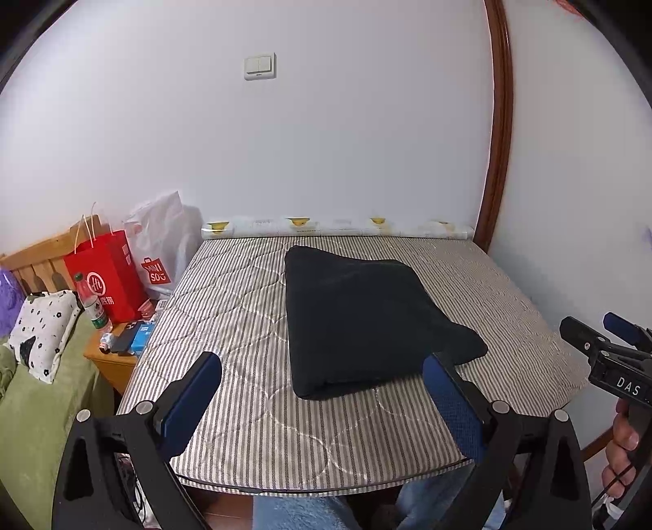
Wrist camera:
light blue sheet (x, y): Light blue sheet not found
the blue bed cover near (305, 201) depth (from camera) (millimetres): Blue bed cover not visible
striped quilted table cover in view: Yes
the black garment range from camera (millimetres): 319
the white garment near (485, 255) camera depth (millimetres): Can't see any white garment
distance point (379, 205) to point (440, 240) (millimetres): 221
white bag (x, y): (159, 245)
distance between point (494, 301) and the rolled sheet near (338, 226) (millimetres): 458
